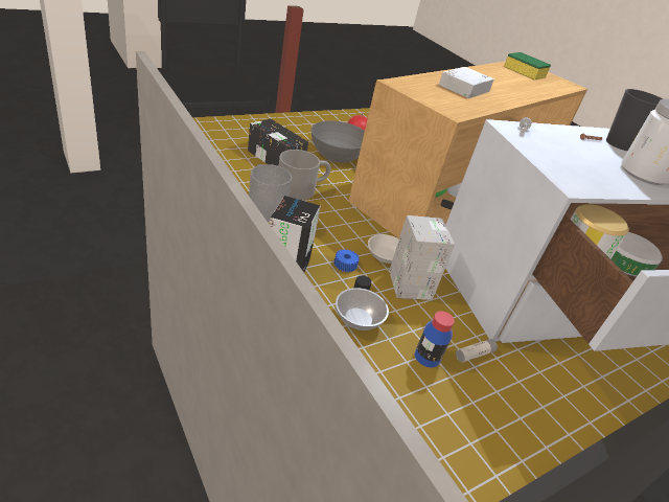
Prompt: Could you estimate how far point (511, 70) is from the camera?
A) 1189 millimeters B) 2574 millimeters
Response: A)

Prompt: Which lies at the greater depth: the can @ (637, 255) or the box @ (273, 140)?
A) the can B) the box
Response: B)

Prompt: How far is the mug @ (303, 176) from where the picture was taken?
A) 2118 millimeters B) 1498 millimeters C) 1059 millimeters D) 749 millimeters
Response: C)

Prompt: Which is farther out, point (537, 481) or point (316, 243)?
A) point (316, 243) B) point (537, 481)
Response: A)

